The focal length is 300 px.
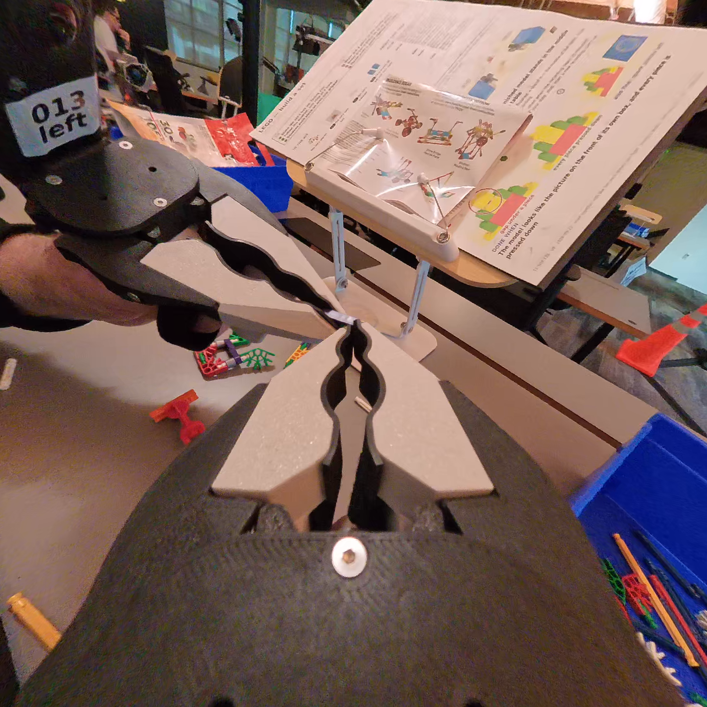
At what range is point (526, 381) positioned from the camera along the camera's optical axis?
449 mm

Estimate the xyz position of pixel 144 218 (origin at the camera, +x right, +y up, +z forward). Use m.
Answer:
(-0.100, 0.065, 0.142)

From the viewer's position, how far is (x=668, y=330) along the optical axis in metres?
2.342

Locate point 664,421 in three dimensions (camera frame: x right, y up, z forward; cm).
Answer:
(28.9, -6.3, 27.5)

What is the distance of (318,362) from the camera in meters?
0.103

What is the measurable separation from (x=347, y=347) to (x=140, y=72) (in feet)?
2.811

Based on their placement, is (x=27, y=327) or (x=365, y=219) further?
(x=365, y=219)

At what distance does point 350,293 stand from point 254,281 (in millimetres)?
363

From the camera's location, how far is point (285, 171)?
2.148 ft

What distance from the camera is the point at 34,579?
0.559 feet

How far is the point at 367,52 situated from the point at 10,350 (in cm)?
53.7

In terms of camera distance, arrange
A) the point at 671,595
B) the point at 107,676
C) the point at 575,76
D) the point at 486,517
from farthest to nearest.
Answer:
1. the point at 575,76
2. the point at 671,595
3. the point at 486,517
4. the point at 107,676

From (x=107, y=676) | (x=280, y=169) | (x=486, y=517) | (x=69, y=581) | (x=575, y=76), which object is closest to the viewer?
(x=107, y=676)

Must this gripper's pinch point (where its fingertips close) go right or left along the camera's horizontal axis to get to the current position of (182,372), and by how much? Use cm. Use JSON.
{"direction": "left", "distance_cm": 17.5}

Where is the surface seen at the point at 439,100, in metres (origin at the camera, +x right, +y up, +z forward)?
(0.093, 0.273, 0.320)

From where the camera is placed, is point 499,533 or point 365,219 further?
point 365,219

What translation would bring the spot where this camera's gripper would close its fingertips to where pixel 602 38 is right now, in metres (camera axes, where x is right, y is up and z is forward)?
(0.247, 0.299, 0.143)

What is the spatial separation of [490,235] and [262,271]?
0.709 feet

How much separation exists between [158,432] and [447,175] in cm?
36.6

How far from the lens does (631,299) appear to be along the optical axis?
1620 millimetres

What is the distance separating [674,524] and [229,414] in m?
0.416

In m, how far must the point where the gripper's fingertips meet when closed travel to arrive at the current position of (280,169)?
0.642

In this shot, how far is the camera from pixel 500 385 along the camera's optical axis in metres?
0.424

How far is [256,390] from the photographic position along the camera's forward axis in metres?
0.091

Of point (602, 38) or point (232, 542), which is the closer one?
point (232, 542)

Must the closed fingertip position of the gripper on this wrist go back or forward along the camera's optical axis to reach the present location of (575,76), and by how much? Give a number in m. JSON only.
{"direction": "forward", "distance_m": 0.140}

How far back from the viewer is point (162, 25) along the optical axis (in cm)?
437.9
